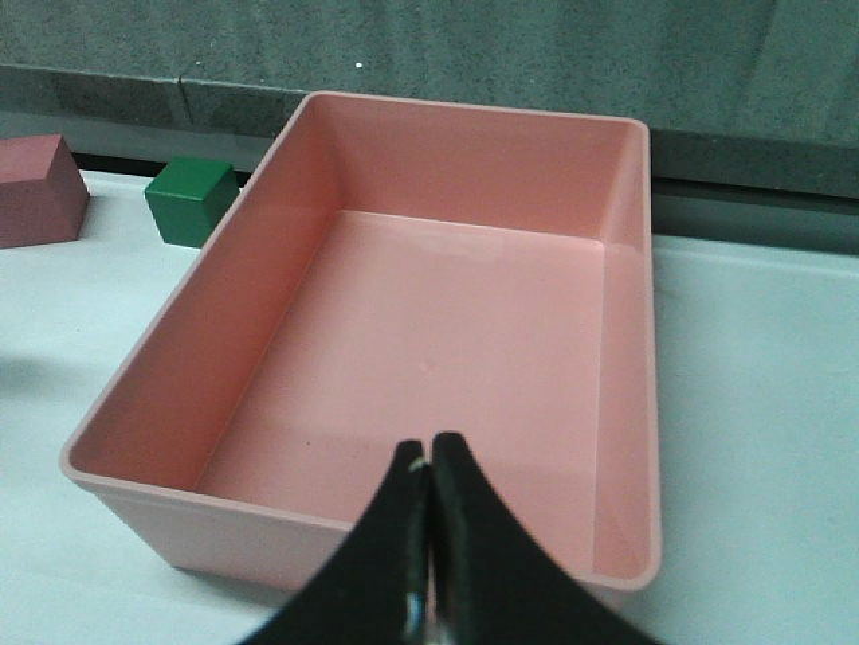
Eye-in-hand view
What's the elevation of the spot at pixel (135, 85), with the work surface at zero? 8 centimetres.
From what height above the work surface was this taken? 34 centimetres.
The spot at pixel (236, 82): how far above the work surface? 9 centimetres.
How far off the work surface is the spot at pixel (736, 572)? 0 centimetres.
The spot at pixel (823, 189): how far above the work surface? 6 centimetres.
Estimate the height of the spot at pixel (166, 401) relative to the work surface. 6 centimetres.
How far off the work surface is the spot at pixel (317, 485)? 0 centimetres.
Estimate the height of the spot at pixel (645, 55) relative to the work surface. 9 centimetres.
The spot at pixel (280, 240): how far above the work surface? 5 centimetres.
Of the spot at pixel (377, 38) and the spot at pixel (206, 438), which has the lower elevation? The spot at pixel (206, 438).
